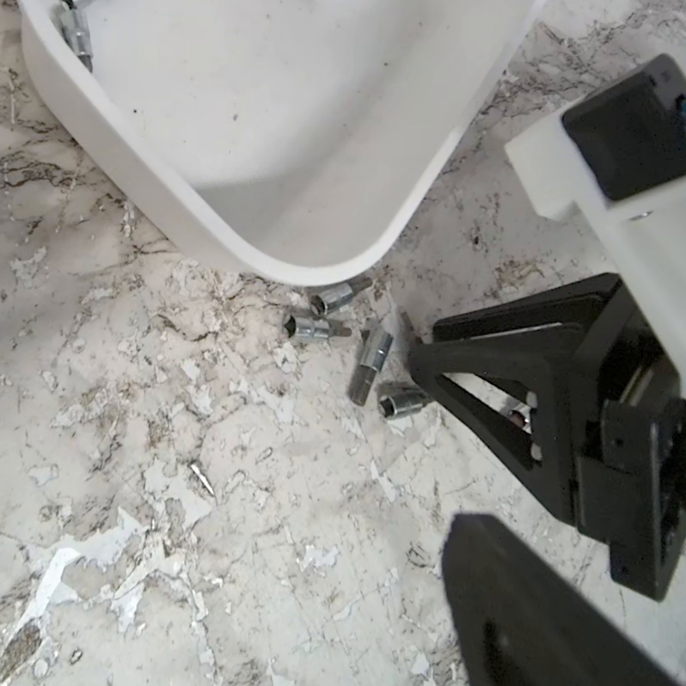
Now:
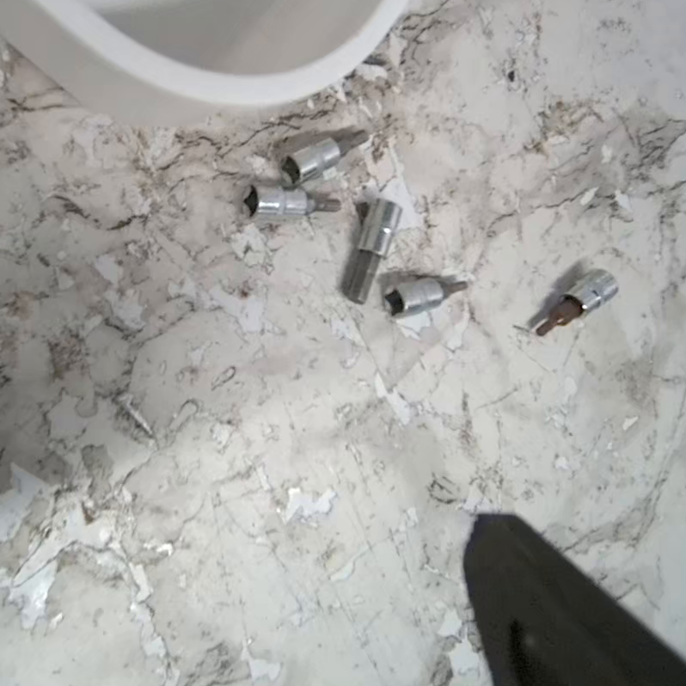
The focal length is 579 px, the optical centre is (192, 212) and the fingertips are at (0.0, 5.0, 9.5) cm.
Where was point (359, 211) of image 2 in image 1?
[363, 336]
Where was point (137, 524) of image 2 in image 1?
[199, 561]
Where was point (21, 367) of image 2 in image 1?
[129, 437]
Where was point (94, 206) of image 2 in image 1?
[183, 323]
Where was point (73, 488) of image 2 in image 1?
[158, 529]
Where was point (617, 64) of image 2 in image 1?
[556, 234]
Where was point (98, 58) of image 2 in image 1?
[201, 227]
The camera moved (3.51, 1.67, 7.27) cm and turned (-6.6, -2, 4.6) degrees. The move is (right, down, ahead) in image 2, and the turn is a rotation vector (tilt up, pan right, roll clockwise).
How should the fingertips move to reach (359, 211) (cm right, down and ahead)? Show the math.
Same point in image 1: (363, 336)
Lens distortion: small, but non-square pixels can throw off triangulation
Depth ~ 19.8 cm
Right of the camera = (x - centre x) * depth / focal length = (359 - 192) * 19.8 / 579 = 5.7 cm
Down from the camera = (y - centre y) * depth / focal length = (211 - 212) * 19.8 / 579 = 0.0 cm
From the fingertips = (right, down, depth) - fingertips = (5.7, 0.0, 19.8) - (0.0, 5.0, 9.5) = (5.7, -5.0, 10.3) cm
Is that point where the fingertips would close? no
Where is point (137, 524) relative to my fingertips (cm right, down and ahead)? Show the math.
Same point in image 1: (199, 561)
Lens distortion: small
Corrected for the turn = (199, 561) rotated by (6.6, 2, -4.6) degrees = (242, 474)
Parallax in x = 242 - 137 = 105 px
Pixels from centre = 242 - 192 = 50 px
Depth = (focal length * move right - pixels from centre * move ahead) / parallax = (579 * 3.51 - 50 * 7.27) / 105 = (2032.29 - 363.5) / 105 = 1668.79 / 105 = 15.9 cm
Right of the camera ~ -1.5 cm
Down from the camera ~ 8.0 cm
From the fingertips = (right, down, depth) - fingertips = (-1.5, 8.0, 15.9) - (0.0, 5.0, 9.5) = (-1.5, 3.0, 6.4) cm
Is that point where the fingertips would close? no
